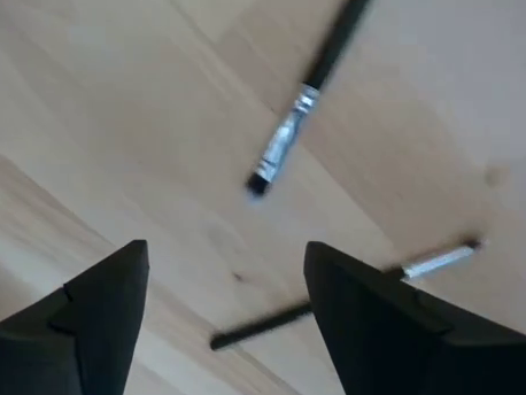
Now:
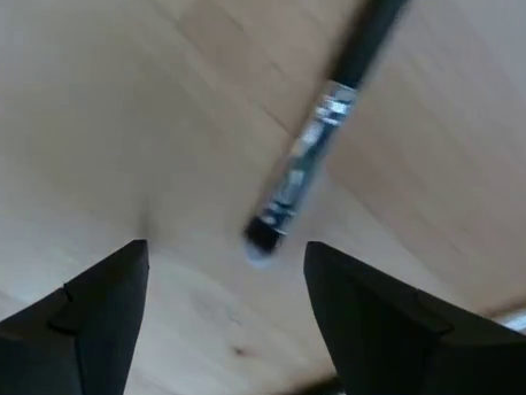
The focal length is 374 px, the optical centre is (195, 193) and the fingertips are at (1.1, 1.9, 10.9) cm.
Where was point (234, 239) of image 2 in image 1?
[238, 186]
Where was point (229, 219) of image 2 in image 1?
[232, 171]
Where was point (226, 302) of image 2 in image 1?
[231, 235]
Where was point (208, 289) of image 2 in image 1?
[217, 225]
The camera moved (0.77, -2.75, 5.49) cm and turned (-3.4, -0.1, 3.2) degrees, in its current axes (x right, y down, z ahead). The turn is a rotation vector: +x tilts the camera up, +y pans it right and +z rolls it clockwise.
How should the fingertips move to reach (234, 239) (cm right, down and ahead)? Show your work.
Match in image 1: (238, 186)
Lens distortion: small
Without the rotation = (238, 186) rotated by (3.4, 0.1, -3.2) degrees = (238, 161)
Disparity in y = 161 − 239 = -78 px
Pixels from centre = 161 − 193 = -32 px
Depth = (focal length × move down − pixels from centre × move ahead) ÷ disparity = (374 × (-2.75) − (-32) × 5.49) ÷ (-78) = (-1028.5 − (-175.68)) ÷ (-78) = -852.82 ÷ (-78) = 10.9 cm
Right of the camera = (x − centre x) × depth ÷ focal length = (234 − 195) × 10.9 ÷ 374 = 1.1 cm
Down from the camera = (y − centre y) × depth ÷ focal length = (239 − 193) × 10.9 ÷ 374 = 1.3 cm
Offset = (right, down, depth) − fingertips = (1.1, 1.3, 10.9) − (1.1, 1.9, 10.9) = (0.0, -0.6, 0.0) cm
Between the fingers? yes
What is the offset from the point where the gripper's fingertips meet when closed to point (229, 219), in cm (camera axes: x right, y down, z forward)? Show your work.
Match in image 1: (232, 171)
Lens distortion: small
Without the rotation = (232, 171) rotated by (3.4, 0.1, -3.2) degrees = (231, 147)
Disparity in y = 147 − 219 = -72 px
Pixels from centre = 147 − 193 = -46 px
Depth = (focal length × move down − pixels from centre × move ahead) ÷ disparity = (374 × (-2.75) − (-46) × 5.49) ÷ (-72) = (-1028.5 − (-252.54)) ÷ (-72) = -775.96 ÷ (-72) = 10.8 cm
Right of the camera = (x − centre x) × depth ÷ focal length = (229 − 195) × 10.8 ÷ 374 = 1.0 cm
Down from the camera = (y − centre y) × depth ÷ focal length = (219 − 193) × 10.8 ÷ 374 = 0.8 cm
Offset = (right, down, depth) − fingertips = (1.0, 0.8, 10.8) − (1.1, 1.9, 10.9) = (-0.1, -1.1, -0.1) cm
Between the fingers? maybe
